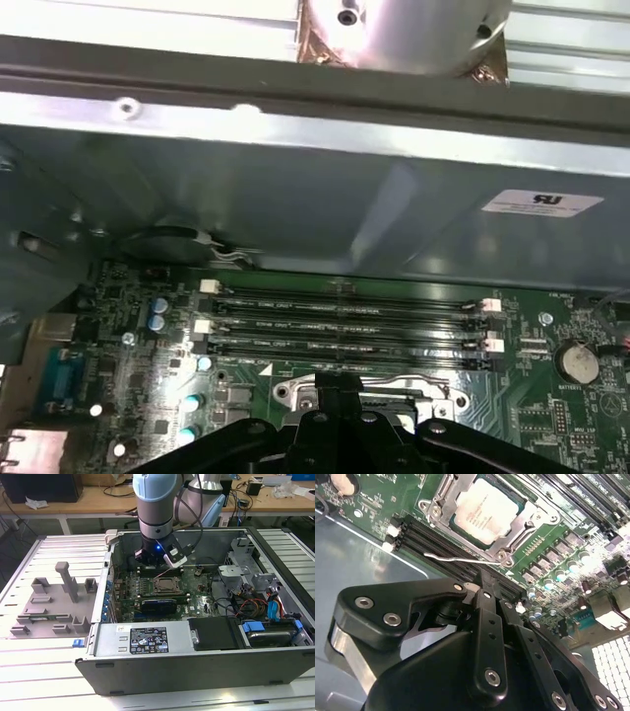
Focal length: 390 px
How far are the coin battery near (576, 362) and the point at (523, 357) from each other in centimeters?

2.7

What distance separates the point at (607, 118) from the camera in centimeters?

8.1

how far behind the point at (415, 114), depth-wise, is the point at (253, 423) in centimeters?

3.1

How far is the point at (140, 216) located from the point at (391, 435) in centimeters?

12.0

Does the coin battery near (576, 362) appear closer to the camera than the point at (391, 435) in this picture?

nope

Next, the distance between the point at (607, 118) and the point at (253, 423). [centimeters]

11.4

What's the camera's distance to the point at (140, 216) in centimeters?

15.5

